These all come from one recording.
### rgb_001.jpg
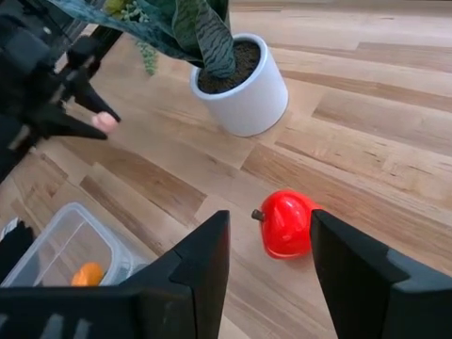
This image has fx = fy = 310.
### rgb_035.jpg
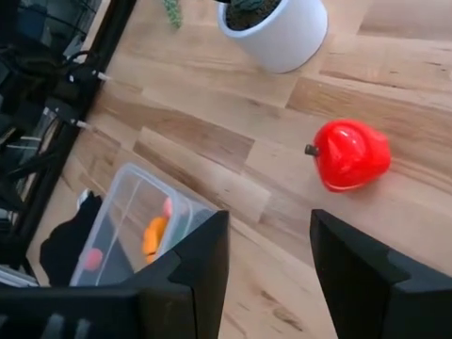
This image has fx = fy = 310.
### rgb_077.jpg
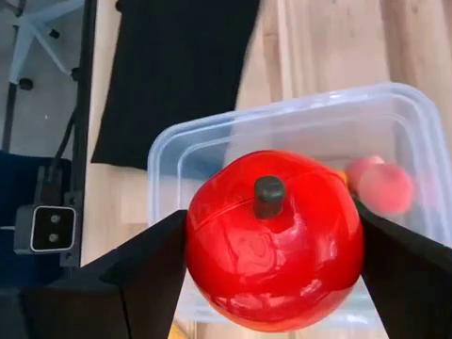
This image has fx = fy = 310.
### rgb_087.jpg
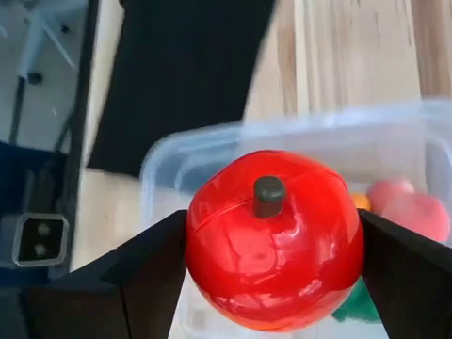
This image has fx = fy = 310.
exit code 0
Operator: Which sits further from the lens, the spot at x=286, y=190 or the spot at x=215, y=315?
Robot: spot at x=215, y=315
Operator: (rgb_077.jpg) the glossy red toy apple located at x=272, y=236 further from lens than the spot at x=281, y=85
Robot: no
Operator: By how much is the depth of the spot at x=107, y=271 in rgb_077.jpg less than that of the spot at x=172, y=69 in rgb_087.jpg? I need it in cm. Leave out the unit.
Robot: 22.5
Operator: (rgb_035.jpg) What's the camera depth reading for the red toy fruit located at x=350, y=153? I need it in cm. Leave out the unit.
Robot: 22.3
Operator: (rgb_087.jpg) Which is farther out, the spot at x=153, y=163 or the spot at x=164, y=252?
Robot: spot at x=153, y=163
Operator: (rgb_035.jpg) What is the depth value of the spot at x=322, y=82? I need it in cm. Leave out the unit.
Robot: 31.1
